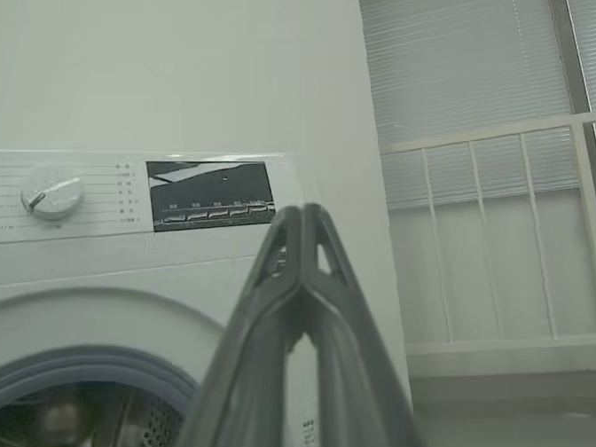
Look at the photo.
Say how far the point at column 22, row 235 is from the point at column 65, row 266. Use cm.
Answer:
4.9 centimetres
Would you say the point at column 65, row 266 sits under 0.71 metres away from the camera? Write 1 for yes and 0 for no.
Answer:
1
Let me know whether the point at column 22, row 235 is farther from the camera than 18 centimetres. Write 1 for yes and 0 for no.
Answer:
1
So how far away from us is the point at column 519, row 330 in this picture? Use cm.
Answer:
195.5 centimetres
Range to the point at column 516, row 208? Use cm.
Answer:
182.8 centimetres
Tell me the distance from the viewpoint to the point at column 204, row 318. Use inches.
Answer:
20.1 inches
